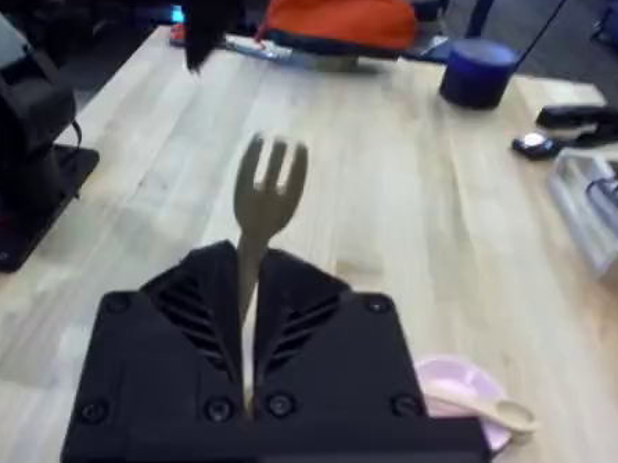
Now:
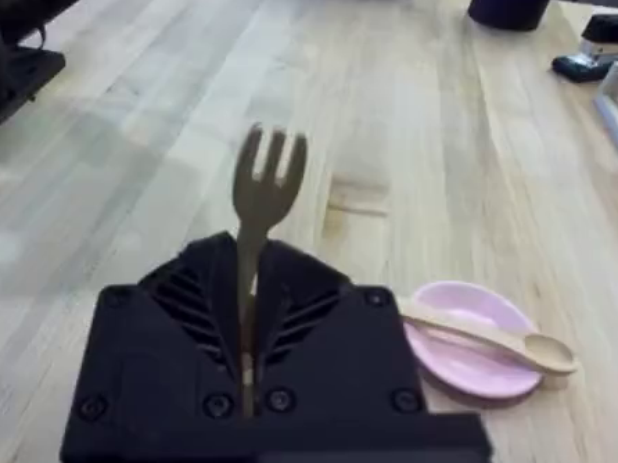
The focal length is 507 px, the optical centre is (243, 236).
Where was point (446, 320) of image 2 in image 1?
[432, 390]
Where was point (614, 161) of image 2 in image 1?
[564, 238]
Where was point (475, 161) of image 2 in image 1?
[452, 242]
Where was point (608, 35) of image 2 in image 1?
[557, 122]
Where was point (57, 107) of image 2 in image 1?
[99, 204]
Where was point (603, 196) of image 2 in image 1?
[556, 271]
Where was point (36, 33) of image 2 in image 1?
[73, 131]
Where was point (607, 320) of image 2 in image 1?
[560, 384]
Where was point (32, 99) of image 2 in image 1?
[76, 196]
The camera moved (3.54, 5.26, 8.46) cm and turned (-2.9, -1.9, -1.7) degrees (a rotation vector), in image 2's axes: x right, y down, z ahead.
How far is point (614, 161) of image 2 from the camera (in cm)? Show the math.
Same point in image 1: (564, 238)
Lens distortion: small
With the camera's turn undone = (564, 238) rotated by (2.9, 1.9, 1.7) degrees = (588, 222)
Shift in y = 222 - 161 = 61 px
Pixels from centre = 222 - 236 = -14 px
Depth = (focal length * move down - pixels from centre * move ahead) / shift = (507 * 5.26 - (-14) * 8.46) / 61 = (2666.82 - (-118.44)) / 61 = 2785.26 / 61 = 45.7 cm
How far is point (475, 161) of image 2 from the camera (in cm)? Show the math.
Same point in image 1: (452, 242)
Lens distortion: small
With the camera's turn undone = (452, 242) rotated by (2.9, 1.9, 1.7) degrees = (472, 223)
Shift in y = 223 - 161 = 62 px
Pixels from centre = 223 - 236 = -13 px
Depth = (focal length * move down - pixels from centre * move ahead) / shift = (507 * 5.26 - (-13) * 8.46) / 62 = (2666.82 - (-109.98)) / 62 = 2776.8 / 62 = 44.8 cm
